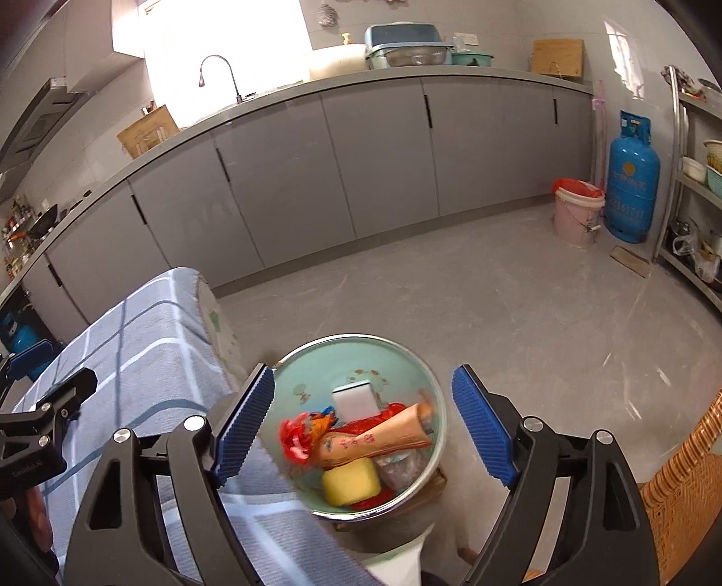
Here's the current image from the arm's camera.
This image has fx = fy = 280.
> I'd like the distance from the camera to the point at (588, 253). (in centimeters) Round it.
93
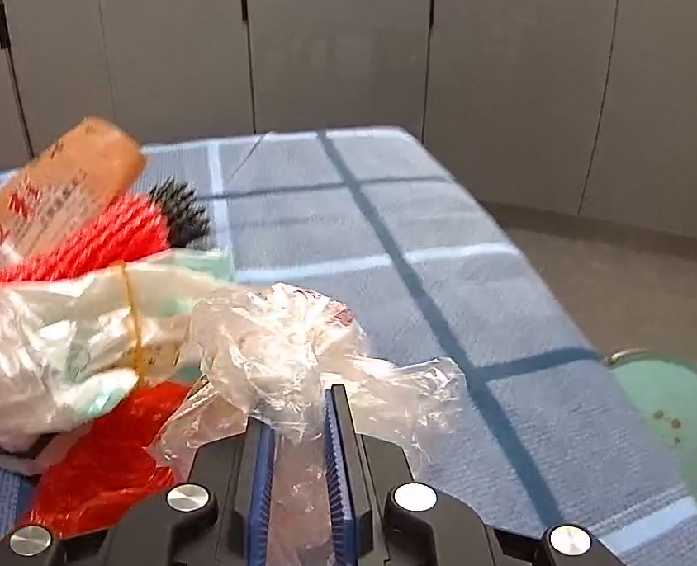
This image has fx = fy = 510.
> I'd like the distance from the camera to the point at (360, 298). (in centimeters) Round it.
29
